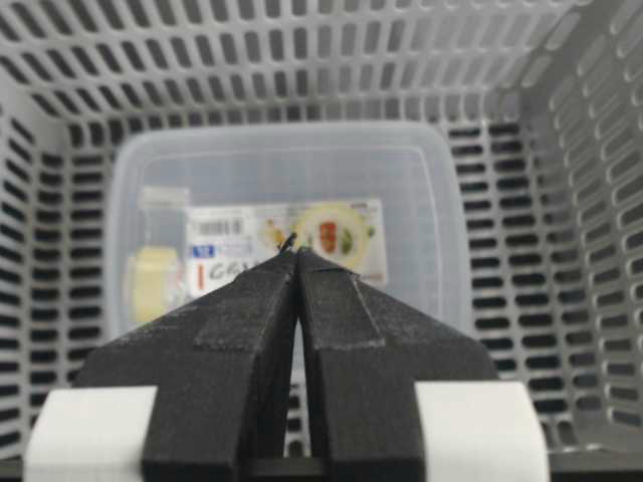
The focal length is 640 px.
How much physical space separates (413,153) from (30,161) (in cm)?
27.1

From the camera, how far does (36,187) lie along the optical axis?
0.456 m

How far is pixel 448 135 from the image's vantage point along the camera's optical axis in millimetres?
497

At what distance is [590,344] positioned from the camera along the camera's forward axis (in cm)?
42.6

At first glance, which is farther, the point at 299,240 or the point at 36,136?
the point at 36,136

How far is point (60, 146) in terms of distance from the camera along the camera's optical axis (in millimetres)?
480

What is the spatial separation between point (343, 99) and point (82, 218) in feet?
0.700

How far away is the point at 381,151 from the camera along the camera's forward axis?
0.392 meters

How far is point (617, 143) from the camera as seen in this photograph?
400mm

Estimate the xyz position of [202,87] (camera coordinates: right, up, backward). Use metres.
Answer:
(-0.077, 0.107, -0.460)

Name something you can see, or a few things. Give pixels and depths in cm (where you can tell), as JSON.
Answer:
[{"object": "tape", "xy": [152, 284], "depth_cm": 33.2}, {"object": "clear box", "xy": [292, 201]}]

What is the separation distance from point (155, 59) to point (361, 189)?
0.557 ft

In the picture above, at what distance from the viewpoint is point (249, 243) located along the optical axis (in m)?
0.375

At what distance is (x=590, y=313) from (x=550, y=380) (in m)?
0.052

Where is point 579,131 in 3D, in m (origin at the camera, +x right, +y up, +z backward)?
(0.185, 0.073, -0.436)

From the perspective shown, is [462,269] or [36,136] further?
[36,136]

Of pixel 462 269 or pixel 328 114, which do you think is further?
pixel 328 114

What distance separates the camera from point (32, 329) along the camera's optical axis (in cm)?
43.4
